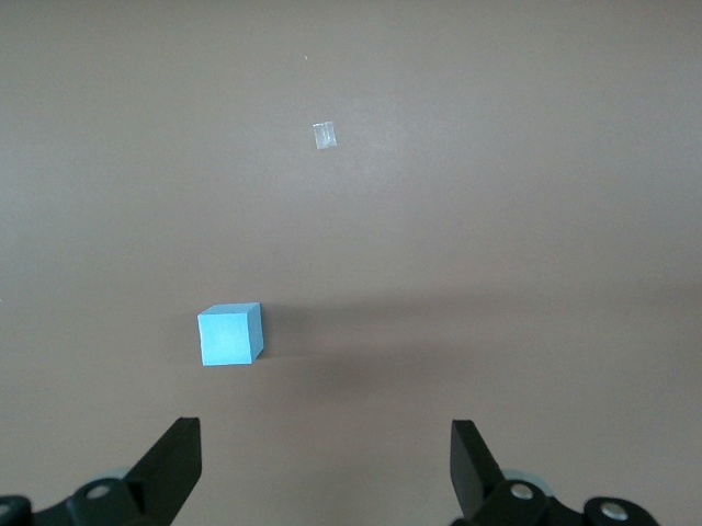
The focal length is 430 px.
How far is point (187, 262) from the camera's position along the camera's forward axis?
53.9 cm

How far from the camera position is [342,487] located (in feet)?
1.923

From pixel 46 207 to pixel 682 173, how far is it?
784 mm

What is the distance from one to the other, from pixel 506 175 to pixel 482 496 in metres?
0.457

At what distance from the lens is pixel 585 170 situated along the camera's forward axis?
1.667 ft

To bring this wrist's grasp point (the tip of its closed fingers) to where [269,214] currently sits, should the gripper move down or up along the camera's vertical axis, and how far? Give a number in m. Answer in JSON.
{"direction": "up", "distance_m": 0.129}

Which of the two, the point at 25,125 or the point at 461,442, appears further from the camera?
the point at 25,125

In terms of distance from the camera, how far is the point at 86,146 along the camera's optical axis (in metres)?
0.518

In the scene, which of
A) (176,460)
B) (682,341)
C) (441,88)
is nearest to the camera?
(176,460)

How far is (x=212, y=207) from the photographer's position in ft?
1.728

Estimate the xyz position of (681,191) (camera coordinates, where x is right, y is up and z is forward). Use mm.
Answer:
(395, 93, 509)

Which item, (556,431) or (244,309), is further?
(556,431)

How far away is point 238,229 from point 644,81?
512 millimetres

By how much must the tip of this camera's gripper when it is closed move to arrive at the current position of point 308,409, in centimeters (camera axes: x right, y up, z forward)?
(-5.1, -12.7, 40.4)

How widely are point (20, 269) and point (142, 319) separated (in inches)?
6.65

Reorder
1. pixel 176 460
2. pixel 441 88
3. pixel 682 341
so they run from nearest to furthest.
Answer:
pixel 176 460
pixel 441 88
pixel 682 341

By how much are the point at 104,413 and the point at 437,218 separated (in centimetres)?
51.7

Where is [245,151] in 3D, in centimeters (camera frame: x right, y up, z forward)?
(-13.2, 14.1, 51.4)

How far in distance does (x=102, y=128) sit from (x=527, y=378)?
0.620 meters

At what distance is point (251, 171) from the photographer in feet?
1.700

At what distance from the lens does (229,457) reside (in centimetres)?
58.3

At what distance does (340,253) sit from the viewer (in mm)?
532

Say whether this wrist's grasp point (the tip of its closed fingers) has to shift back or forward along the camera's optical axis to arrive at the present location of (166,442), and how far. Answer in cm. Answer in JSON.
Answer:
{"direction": "back", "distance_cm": 3.5}

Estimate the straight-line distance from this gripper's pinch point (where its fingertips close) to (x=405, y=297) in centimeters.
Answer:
38.3

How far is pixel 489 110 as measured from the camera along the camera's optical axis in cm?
49.9

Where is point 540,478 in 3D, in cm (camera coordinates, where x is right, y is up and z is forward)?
(25.2, -28.6, 57.2)

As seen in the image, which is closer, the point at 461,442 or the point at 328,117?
the point at 461,442
